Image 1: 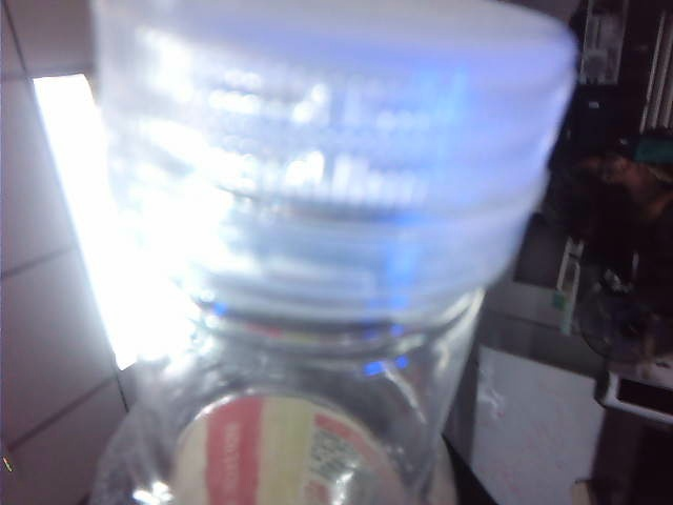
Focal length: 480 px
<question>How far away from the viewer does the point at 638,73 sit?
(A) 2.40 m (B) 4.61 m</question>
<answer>(A) 2.40 m</answer>
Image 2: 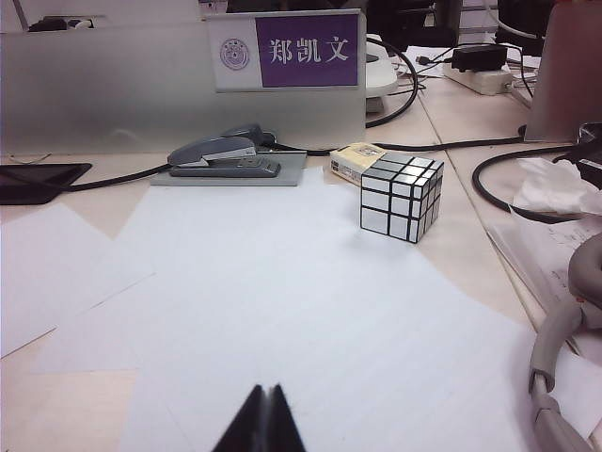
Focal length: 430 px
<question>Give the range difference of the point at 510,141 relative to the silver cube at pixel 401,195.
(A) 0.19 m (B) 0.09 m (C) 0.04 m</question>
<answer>(A) 0.19 m</answer>
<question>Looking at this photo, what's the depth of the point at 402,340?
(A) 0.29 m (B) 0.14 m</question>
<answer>(A) 0.29 m</answer>
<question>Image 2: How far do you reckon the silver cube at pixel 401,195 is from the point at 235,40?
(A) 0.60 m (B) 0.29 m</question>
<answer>(B) 0.29 m</answer>
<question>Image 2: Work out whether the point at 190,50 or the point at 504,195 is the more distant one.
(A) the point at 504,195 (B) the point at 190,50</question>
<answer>(B) the point at 190,50</answer>
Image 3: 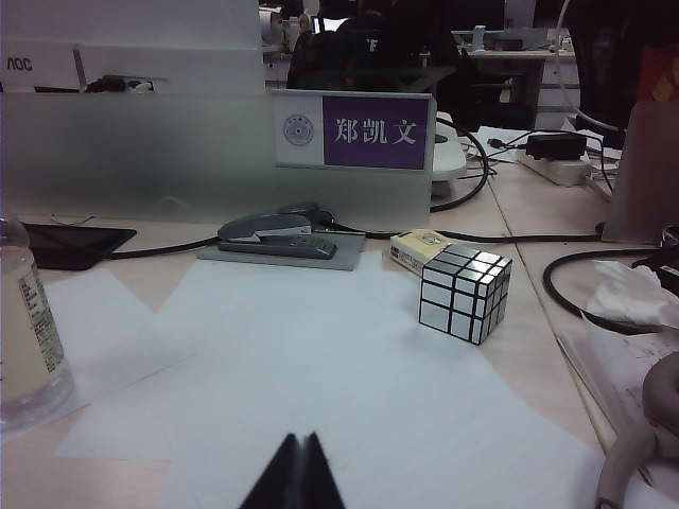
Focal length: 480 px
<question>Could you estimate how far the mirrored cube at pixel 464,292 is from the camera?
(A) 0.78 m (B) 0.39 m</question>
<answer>(B) 0.39 m</answer>
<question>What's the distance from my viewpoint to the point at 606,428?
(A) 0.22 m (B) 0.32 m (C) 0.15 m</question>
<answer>(B) 0.32 m</answer>
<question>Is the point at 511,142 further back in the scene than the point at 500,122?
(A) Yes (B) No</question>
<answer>(B) No</answer>
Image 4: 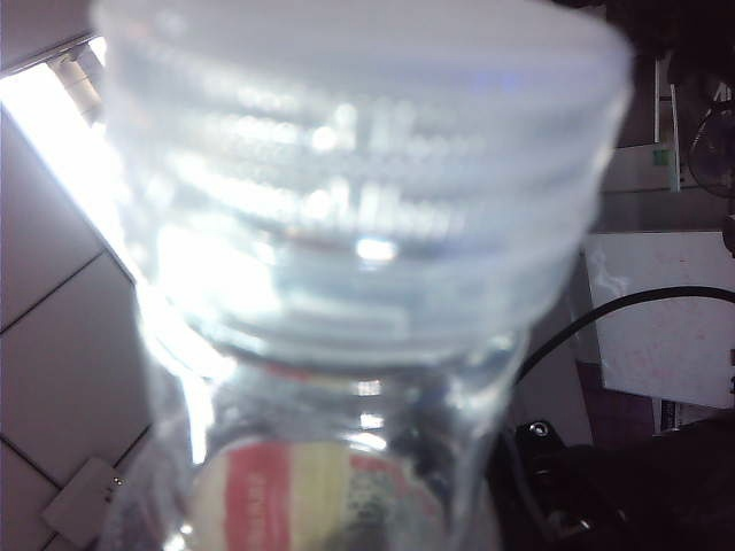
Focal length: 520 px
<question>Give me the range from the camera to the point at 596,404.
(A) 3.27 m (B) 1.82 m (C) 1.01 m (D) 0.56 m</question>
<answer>(A) 3.27 m</answer>
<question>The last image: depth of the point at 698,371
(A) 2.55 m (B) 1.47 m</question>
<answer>(A) 2.55 m</answer>
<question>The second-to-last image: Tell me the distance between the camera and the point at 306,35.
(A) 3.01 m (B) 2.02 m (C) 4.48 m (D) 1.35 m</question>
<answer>(A) 3.01 m</answer>
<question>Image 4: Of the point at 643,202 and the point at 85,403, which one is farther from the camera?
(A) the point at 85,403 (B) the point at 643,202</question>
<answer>(B) the point at 643,202</answer>
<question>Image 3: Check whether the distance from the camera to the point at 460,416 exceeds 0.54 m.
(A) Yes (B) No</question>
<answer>(B) No</answer>
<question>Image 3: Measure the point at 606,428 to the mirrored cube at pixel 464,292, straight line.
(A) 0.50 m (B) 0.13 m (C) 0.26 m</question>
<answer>(B) 0.13 m</answer>
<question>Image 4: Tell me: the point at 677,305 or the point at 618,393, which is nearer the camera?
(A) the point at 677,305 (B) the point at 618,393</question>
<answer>(A) the point at 677,305</answer>
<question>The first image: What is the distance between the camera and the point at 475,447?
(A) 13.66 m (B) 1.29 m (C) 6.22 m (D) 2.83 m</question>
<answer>(D) 2.83 m</answer>
